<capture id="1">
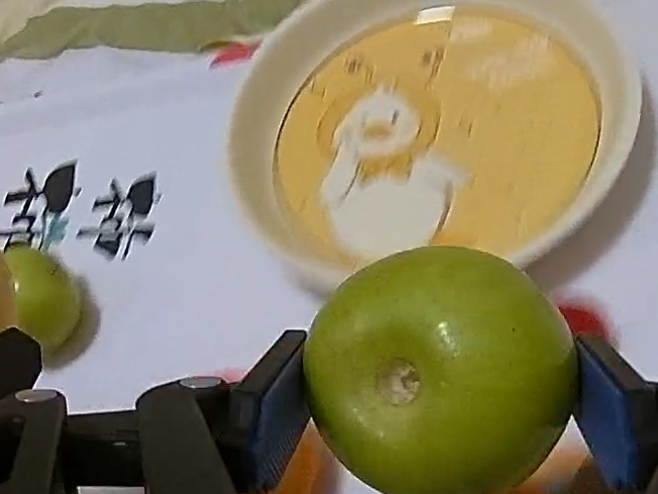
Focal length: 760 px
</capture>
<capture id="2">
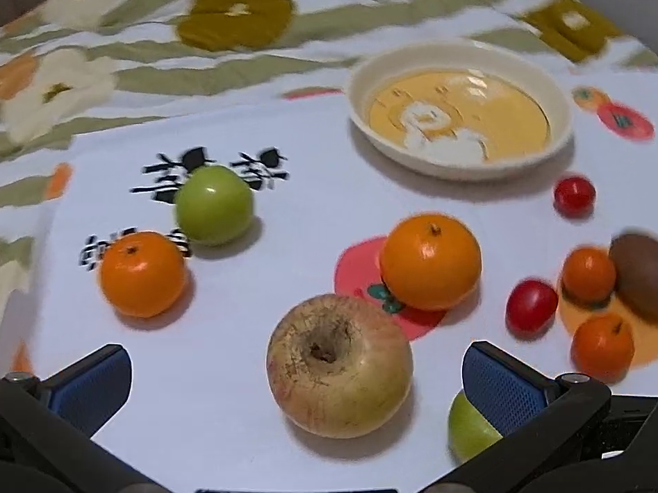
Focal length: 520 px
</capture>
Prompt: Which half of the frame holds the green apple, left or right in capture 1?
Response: right

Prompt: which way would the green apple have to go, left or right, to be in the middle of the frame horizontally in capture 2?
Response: right

